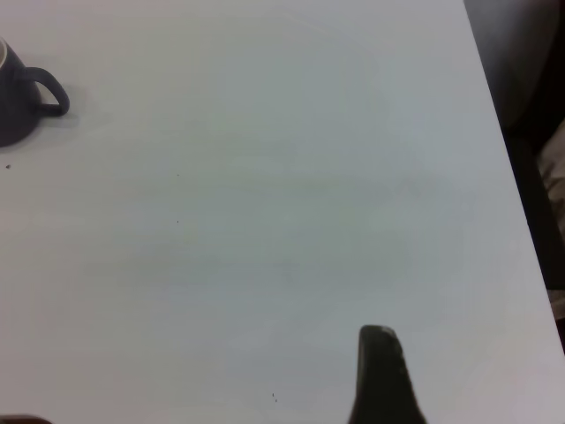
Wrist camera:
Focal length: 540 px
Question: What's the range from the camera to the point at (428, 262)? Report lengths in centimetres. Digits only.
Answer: 50.6

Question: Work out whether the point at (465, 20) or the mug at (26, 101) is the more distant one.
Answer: point at (465, 20)

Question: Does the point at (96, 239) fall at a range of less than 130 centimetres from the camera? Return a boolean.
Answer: true

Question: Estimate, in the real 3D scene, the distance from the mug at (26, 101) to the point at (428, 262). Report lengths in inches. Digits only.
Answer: 16.5

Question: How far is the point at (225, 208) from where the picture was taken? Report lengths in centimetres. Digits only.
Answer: 52.8

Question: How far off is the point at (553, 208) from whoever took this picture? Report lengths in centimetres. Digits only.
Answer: 89.2

